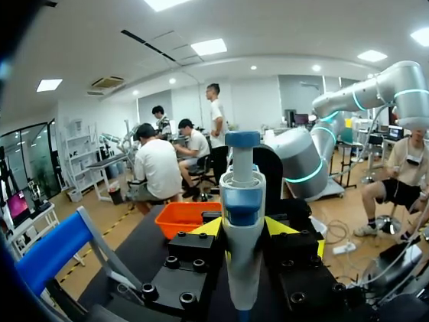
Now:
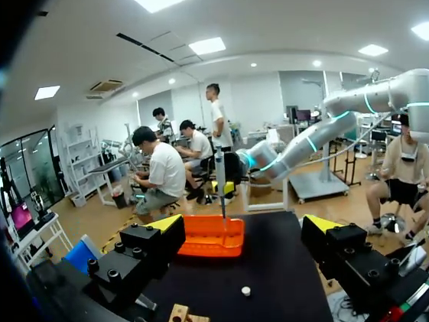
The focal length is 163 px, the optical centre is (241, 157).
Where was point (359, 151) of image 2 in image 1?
[356, 155]
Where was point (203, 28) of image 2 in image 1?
[206, 29]
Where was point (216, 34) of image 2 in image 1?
[218, 36]
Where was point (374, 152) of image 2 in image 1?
[370, 156]
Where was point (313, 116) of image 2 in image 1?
[310, 120]
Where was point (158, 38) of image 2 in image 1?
[161, 37]
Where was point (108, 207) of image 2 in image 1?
[104, 203]
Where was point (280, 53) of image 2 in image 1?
[280, 57]
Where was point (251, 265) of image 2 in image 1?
hidden
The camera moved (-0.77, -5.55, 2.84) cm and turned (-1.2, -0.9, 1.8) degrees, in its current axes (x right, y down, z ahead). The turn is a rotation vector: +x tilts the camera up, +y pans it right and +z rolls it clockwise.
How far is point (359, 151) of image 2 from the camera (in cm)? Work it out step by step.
Same point in image 1: (356, 155)
Lens distortion: too large to triangulate
Depth ≈ 347.0 cm
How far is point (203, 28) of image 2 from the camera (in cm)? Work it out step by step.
Same point in image 1: (206, 29)
Lens distortion: too large to triangulate
Depth ≈ 181.7 cm
